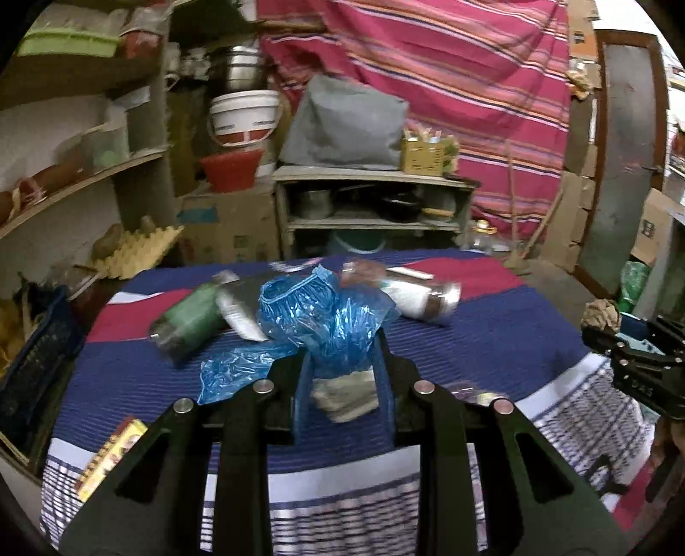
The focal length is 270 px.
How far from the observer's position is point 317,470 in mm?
172

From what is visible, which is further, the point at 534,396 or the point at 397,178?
the point at 397,178

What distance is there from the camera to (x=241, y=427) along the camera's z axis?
0.06m

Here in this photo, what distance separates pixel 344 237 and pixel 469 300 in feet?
2.67

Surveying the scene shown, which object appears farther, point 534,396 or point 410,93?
point 410,93

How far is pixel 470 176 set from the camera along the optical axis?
127.6cm

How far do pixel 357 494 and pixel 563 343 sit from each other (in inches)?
12.60

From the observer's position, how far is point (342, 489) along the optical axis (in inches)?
6.23

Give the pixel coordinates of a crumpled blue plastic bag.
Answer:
(326, 317)

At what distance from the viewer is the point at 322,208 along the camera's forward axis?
1.02m

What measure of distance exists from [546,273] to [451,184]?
1148 millimetres

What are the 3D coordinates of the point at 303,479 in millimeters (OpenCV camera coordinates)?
(-31, 160, 164)

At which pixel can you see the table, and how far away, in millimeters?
[493, 343], 284 millimeters

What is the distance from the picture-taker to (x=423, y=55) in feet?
2.94

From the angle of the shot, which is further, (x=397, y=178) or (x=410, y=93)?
(x=410, y=93)

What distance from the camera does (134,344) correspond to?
262 mm

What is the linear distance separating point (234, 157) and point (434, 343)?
81.1cm

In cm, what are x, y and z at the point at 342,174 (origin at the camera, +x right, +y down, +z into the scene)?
(0.0, -35.5, 86.4)

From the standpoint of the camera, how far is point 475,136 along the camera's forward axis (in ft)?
3.79
